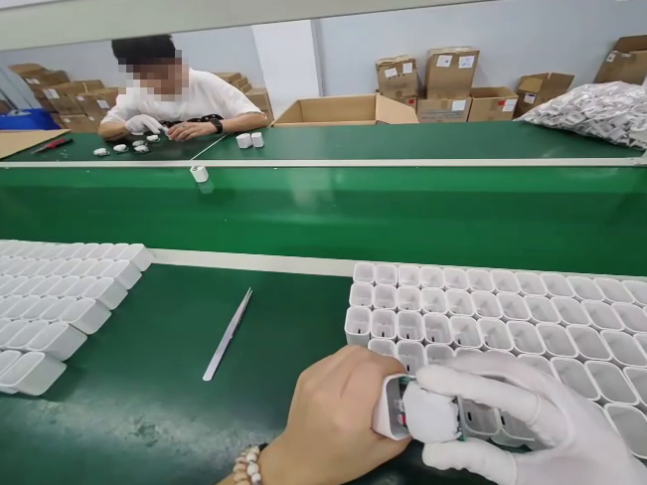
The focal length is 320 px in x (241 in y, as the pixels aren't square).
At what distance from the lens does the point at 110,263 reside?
1.646 feet

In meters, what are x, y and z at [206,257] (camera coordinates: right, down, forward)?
(-0.188, 0.030, 0.510)

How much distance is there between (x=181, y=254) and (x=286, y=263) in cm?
20.7

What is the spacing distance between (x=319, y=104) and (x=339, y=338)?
143.0cm

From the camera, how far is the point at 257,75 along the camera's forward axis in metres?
3.038

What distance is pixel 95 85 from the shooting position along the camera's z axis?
3675mm

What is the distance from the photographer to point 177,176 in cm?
121.9

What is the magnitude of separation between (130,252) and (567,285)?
621mm

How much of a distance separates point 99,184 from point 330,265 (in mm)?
1188

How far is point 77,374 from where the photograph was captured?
41.1 cm

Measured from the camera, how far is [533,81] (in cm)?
273.6

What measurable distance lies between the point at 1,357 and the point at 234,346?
0.270 meters

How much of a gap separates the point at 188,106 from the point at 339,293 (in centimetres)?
110.8

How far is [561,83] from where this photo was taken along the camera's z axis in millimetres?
2632

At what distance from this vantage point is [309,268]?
444 mm

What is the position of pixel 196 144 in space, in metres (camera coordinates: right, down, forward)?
(-0.480, -0.488, 1.139)

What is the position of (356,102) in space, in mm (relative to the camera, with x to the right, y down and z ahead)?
(153, -853, 1377)

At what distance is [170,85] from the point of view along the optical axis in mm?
935
